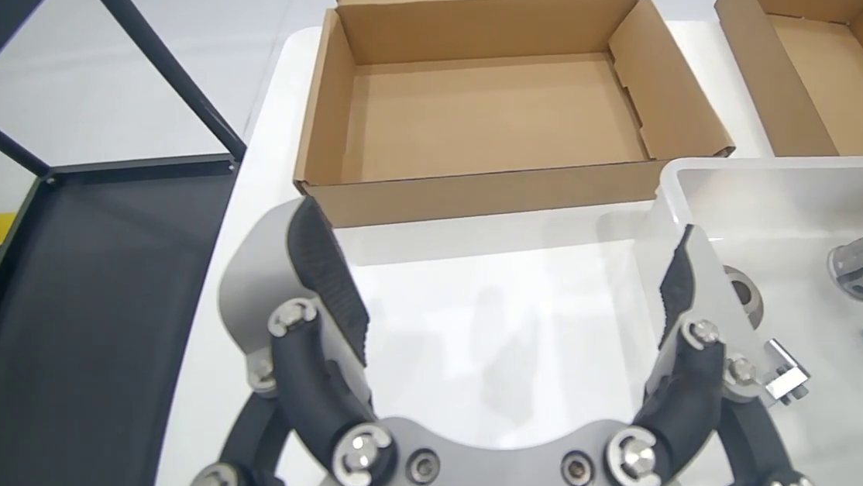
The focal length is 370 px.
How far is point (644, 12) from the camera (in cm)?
36.3
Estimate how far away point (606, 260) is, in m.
0.303
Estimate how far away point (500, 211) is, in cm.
31.2
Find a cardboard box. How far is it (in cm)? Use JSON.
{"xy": [572, 113], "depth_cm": 38.0}
